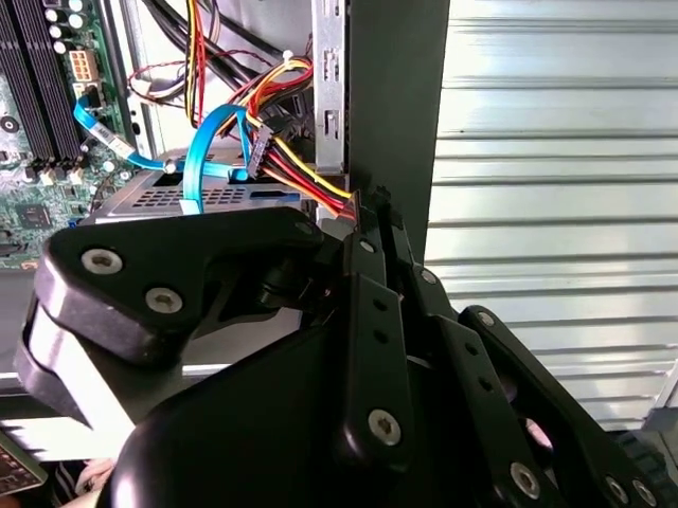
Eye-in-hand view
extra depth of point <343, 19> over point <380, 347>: 67 mm.
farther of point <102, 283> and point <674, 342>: Point <674, 342>.
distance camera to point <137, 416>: 68 mm.
